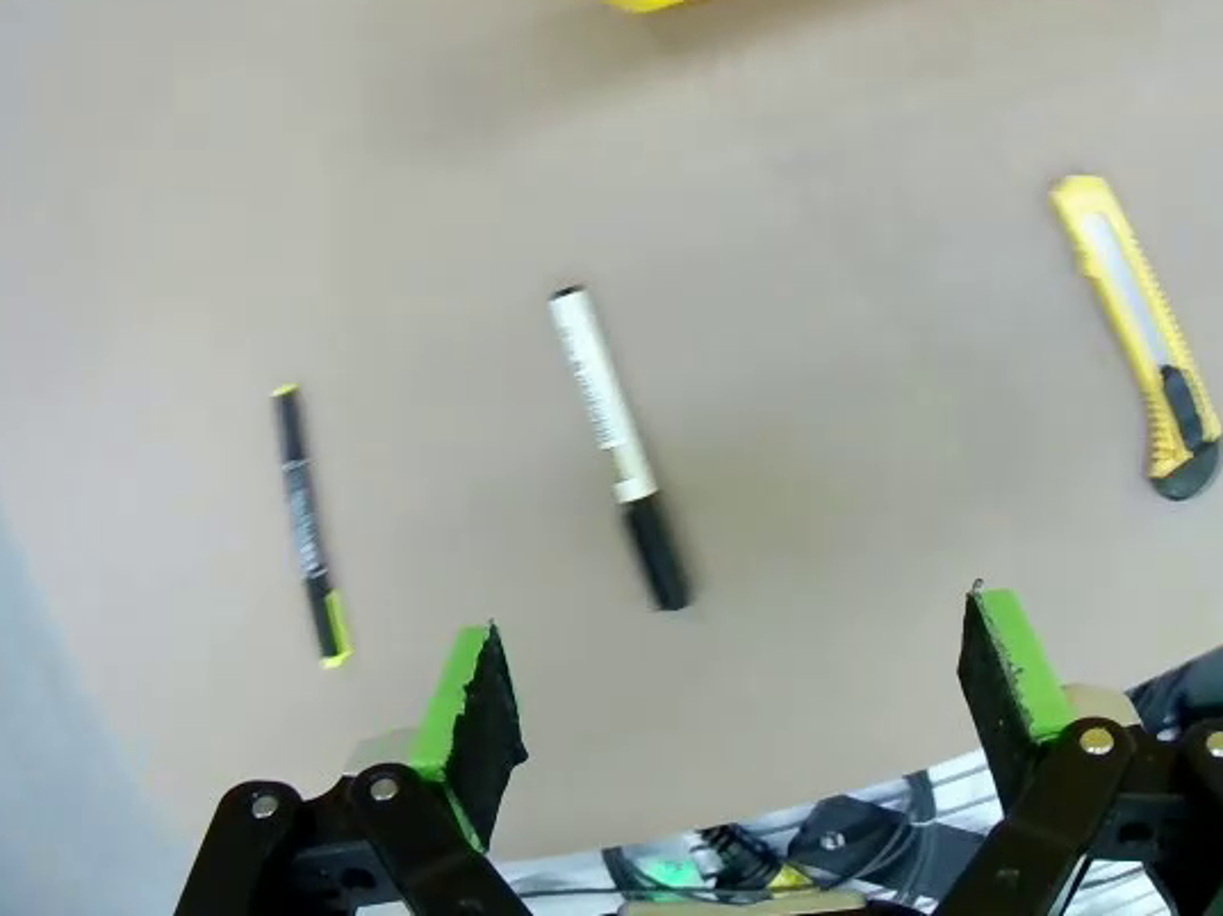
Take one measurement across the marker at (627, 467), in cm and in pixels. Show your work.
Physical size ≈ 13.7 cm
Endpoints: (565, 291), (678, 609)
Apparent size = √((678 − 565)² + (609 − 291)²) = 337 px
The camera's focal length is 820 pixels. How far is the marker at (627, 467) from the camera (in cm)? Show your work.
Depth = focal length × physical size ÷ apparent size = 820 × 13.7 ÷ 337 = 33.3 cm
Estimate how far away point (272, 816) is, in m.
0.09
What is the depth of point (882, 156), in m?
0.30
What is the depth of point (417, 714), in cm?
36.2
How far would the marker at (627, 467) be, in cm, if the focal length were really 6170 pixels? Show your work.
Depth = focal length × physical size ÷ apparent size = 6170 × 13.7 ÷ 337 = 250.8 cm
